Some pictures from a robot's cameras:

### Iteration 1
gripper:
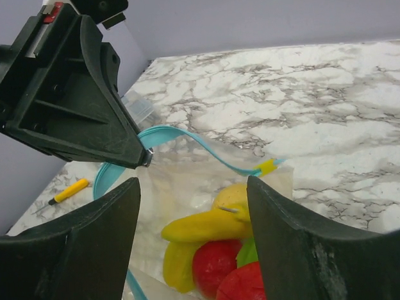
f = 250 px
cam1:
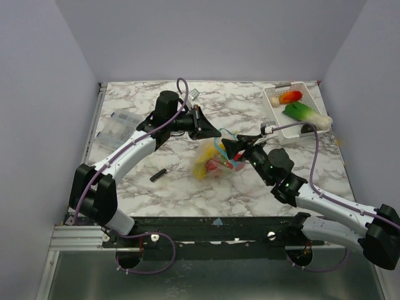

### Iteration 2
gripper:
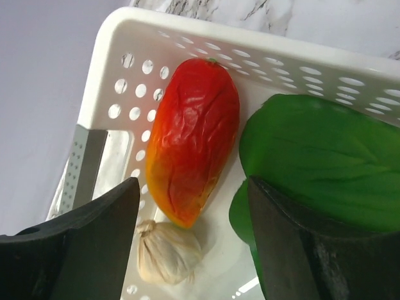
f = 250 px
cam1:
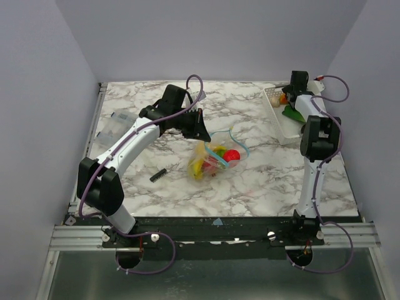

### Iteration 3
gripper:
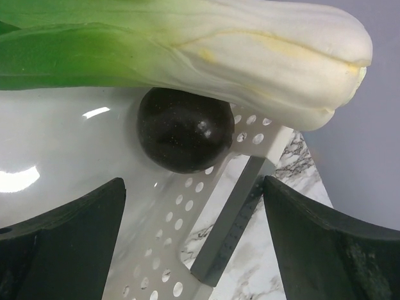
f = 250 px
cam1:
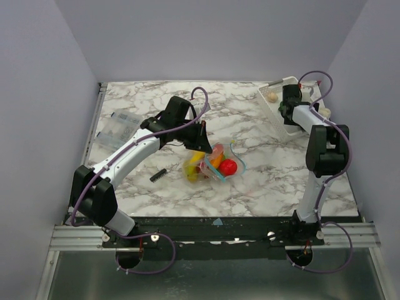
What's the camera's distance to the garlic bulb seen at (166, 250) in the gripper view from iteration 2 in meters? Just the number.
0.17

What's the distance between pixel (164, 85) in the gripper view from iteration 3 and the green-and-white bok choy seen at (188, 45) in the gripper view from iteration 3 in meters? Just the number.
0.02

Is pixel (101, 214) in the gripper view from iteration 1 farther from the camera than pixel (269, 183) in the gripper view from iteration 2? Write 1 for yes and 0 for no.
0

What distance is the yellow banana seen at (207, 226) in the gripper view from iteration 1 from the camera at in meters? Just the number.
0.29

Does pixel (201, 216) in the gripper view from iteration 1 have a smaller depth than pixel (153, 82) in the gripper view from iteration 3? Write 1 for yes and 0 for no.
0

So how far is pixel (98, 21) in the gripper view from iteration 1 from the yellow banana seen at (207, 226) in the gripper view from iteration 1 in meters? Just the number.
0.24

